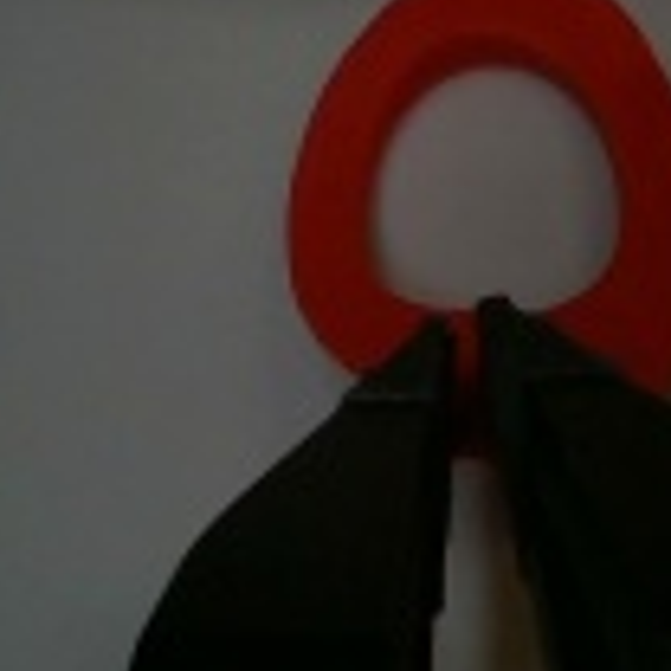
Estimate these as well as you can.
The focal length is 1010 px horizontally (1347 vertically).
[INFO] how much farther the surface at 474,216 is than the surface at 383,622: 3.5 in
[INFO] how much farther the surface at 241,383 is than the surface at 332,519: 2.9 in
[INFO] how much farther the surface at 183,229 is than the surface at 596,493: 3.4 in
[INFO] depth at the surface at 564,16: 6.6 in
